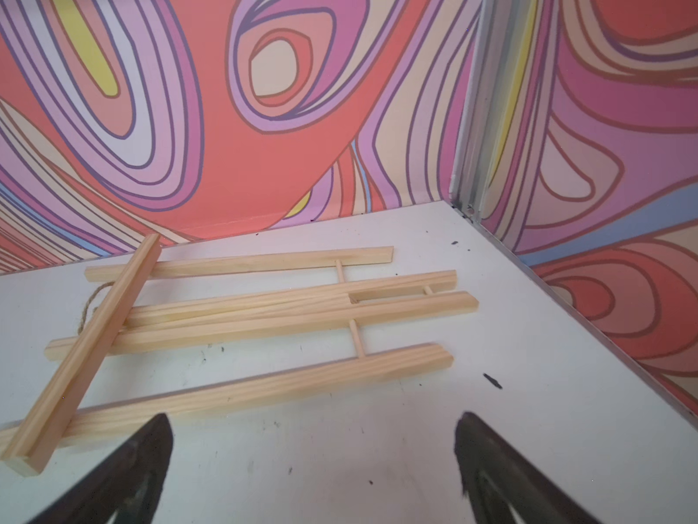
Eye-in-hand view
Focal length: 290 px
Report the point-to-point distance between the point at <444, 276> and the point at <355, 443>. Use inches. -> It's about 6.8 in.
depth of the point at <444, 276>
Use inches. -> Somewhere near 12.0 in.
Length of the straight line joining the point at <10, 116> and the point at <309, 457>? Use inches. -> Around 19.0 in, point to point.
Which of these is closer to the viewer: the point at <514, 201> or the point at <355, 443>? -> Closer: the point at <355, 443>
